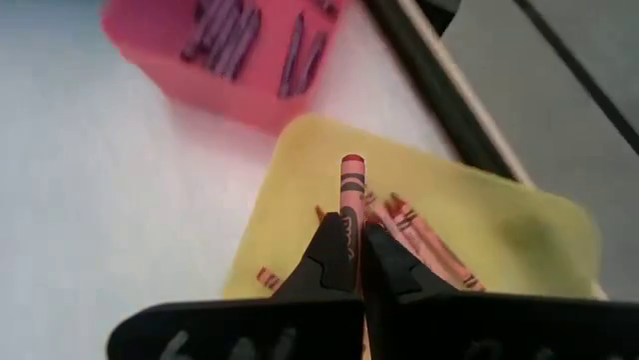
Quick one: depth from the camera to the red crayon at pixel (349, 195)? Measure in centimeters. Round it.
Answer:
It's 10 centimeters away.
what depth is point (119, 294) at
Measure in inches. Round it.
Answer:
Its depth is about 7 inches.
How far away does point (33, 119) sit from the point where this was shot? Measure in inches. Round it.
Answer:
Somewhere near 9 inches.
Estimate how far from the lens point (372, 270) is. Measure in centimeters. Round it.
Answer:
Estimated at 8 centimeters.
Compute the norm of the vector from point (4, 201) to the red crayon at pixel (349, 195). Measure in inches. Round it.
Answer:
Roughly 9 inches in a straight line.
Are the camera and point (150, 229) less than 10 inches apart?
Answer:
yes
